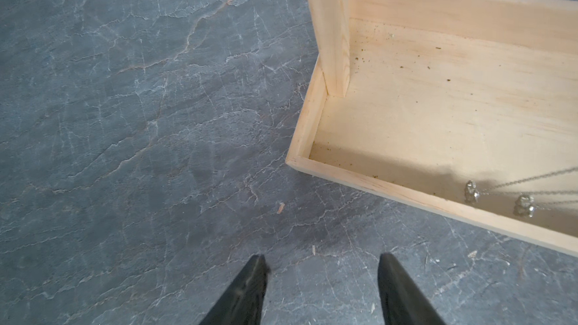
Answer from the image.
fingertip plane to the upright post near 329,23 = 6.7 cm
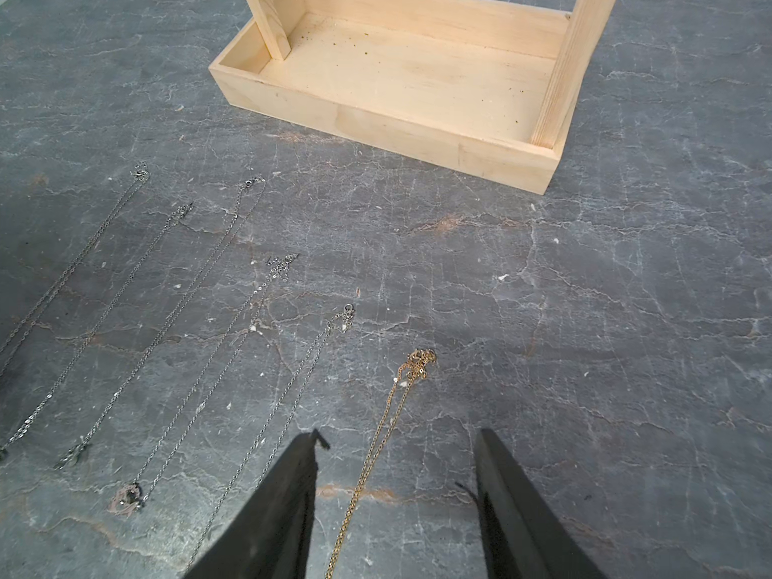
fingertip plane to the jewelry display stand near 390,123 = 22.2 cm
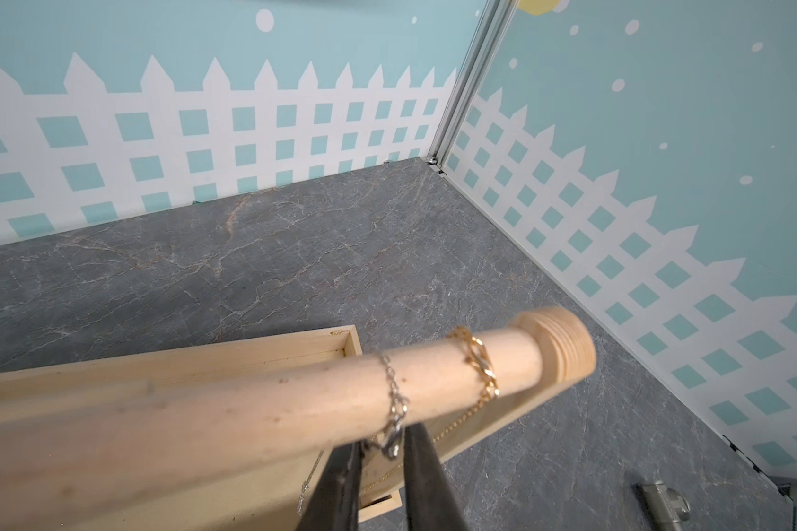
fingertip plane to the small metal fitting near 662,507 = 11.8 cm
